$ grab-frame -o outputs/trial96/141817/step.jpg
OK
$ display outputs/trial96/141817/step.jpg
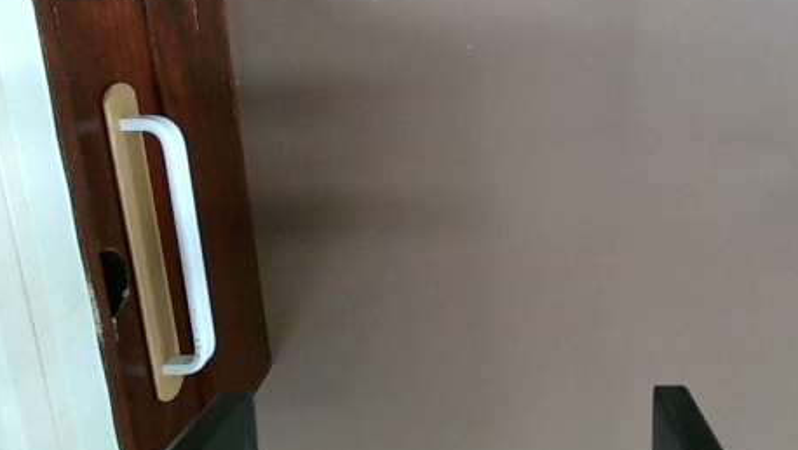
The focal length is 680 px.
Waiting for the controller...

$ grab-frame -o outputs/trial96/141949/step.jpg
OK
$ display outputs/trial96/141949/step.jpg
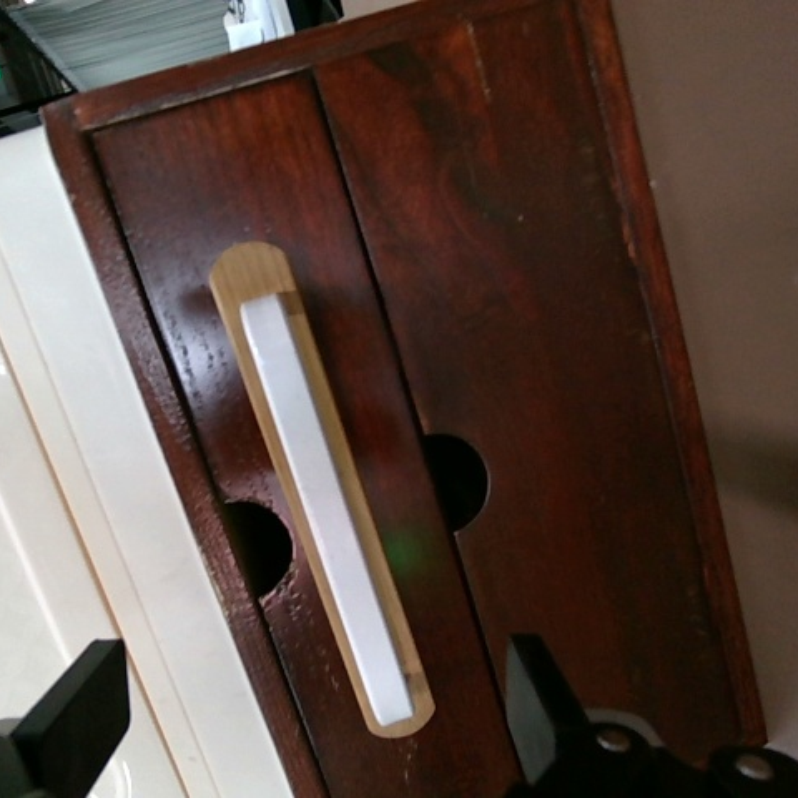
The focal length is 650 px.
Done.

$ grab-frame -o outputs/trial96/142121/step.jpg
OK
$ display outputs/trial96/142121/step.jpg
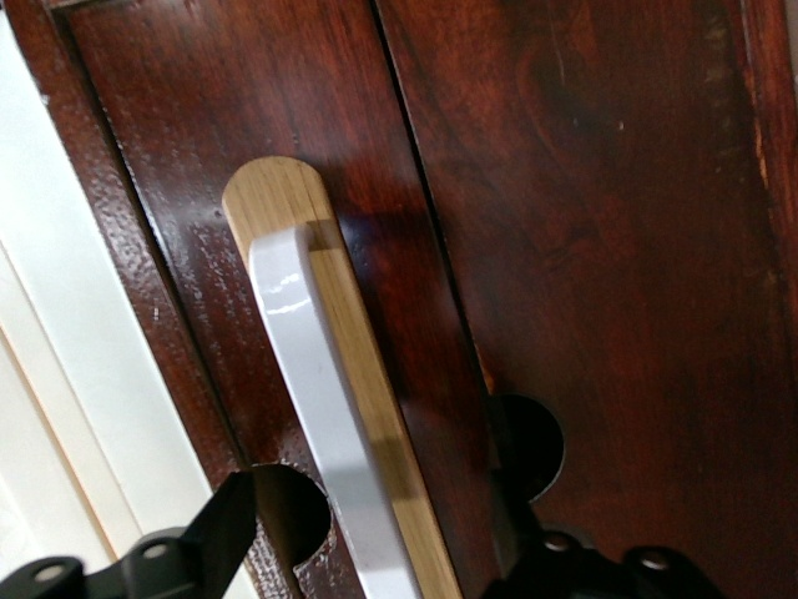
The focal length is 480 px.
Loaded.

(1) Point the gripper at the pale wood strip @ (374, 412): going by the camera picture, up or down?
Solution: Up
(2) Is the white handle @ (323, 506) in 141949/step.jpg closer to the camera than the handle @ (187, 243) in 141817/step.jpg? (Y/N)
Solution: Y
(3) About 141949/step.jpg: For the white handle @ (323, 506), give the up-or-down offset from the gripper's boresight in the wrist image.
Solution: Up 1.0 cm
